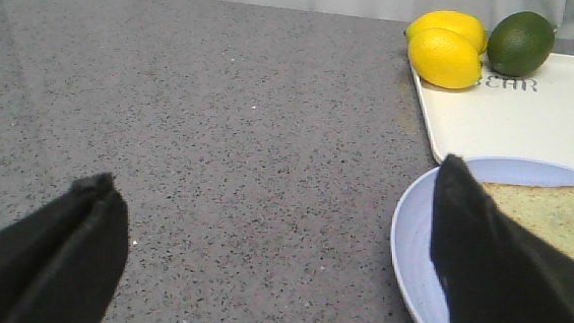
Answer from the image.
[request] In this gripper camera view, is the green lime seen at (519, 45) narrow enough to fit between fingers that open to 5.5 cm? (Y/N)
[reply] N
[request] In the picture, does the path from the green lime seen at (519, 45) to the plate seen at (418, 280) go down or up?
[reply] down
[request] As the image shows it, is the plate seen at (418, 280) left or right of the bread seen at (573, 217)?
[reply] left
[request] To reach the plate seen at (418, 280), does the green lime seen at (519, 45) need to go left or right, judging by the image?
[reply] left
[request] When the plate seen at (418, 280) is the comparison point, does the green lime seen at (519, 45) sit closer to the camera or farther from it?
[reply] farther
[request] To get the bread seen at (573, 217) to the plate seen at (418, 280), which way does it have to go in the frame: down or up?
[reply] down
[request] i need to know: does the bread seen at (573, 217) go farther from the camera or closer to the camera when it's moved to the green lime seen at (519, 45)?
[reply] farther
